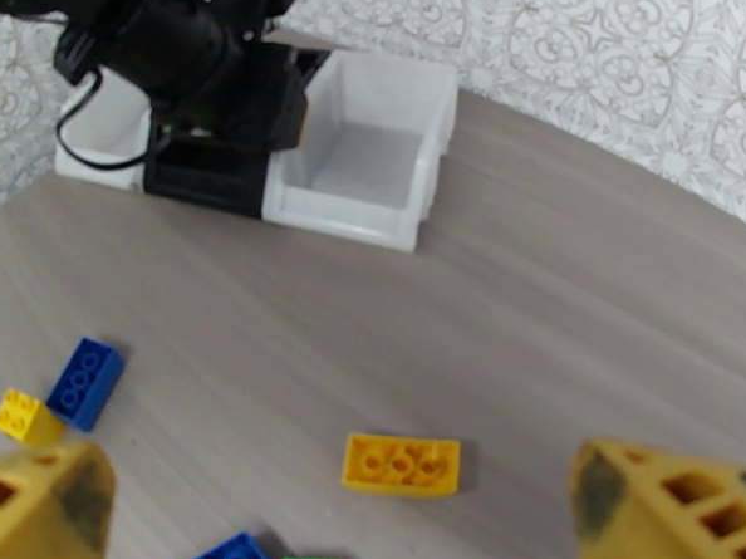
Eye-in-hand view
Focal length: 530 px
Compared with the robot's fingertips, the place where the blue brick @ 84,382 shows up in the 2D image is higher.
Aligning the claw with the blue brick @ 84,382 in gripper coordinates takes 186 millimeters to the left and 165 millimeters down.
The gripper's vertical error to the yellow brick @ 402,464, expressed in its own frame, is 170 millimeters down.
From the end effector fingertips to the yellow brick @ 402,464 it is 214 millimeters.
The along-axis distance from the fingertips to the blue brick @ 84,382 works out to 176 millimeters.
